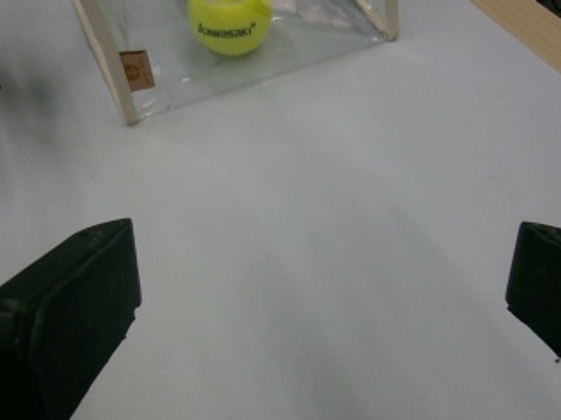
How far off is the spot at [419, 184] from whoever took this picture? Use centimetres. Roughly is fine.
Depth: 27 centimetres.
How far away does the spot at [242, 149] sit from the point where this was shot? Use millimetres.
About 285 millimetres from the camera.
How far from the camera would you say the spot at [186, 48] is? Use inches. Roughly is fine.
It's 13 inches away.
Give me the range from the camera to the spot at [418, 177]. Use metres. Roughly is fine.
Somewhere near 0.27 metres.
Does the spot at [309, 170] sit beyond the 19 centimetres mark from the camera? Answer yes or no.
yes
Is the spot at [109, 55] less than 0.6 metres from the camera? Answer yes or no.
yes
